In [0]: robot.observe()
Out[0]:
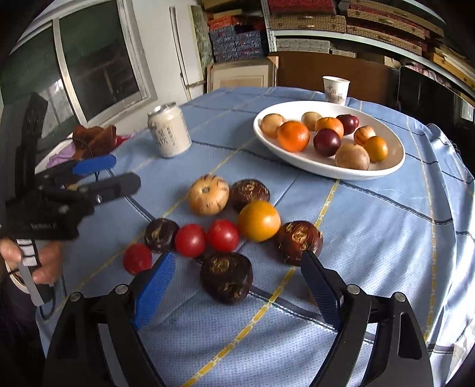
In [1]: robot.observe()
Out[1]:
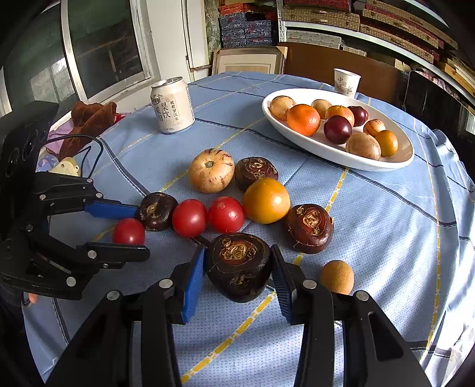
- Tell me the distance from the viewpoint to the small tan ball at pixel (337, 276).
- ~10.0 centimetres.
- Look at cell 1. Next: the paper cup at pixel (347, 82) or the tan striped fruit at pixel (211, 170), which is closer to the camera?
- The tan striped fruit.
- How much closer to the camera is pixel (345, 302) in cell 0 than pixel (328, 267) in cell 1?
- 4.5 centimetres.
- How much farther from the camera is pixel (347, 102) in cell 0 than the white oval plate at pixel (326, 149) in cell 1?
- 24.6 centimetres.
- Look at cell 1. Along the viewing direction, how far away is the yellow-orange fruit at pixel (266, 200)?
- ~13.5 centimetres.
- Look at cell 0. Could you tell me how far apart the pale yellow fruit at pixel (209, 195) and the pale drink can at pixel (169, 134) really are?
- ~16.3 centimetres.
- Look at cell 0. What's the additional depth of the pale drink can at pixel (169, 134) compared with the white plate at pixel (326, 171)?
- ~9.2 centimetres.
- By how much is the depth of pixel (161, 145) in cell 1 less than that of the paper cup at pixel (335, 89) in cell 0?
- 7.9 centimetres.
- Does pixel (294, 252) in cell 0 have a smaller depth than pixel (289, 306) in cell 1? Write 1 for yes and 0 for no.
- 0
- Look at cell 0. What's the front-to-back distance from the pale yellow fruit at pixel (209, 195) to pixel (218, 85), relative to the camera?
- ~114.9 centimetres.
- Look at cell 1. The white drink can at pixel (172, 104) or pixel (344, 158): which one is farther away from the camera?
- The white drink can at pixel (172, 104).
